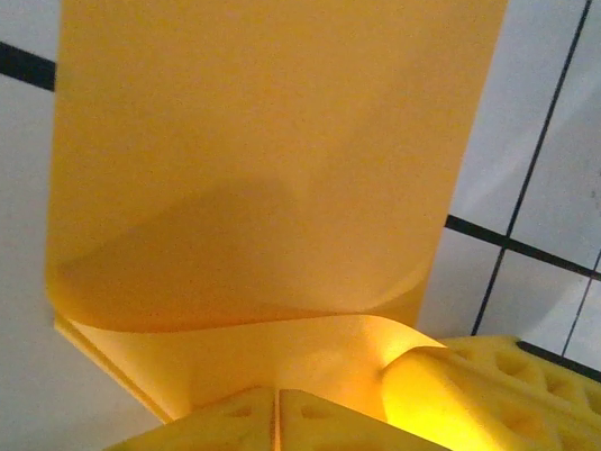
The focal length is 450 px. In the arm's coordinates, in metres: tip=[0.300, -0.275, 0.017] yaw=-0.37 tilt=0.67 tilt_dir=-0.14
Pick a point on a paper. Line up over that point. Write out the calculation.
Paper: pixel (271, 143)
Where the gripper would land: (252, 389)
Offset right in the picture ≈ 0.006 m
Offset up in the picture ≈ 0.055 m
Picture right, in the arm's axes = (cos(yaw), sin(yaw)) = (cos(-0.37), sin(-0.37)) = (0.932, -0.362)
Picture up, in the arm's axes = (-sin(yaw), cos(yaw)) = (0.362, 0.932)
Move = offset right × picture right + offset up × picture up = 0.006 × (0.932, -0.362) + 0.055 × (0.362, 0.932) = (0.026, 0.049) m
Target = tip + move = (0.300, -0.275) + (0.026, 0.049) = (0.326, -0.226) m
Length of the move = √(0.026² + 0.049²) = 0.055 m
Lined up before moving (within 0.02 m)? 0.055 ≥ 0.02, so no
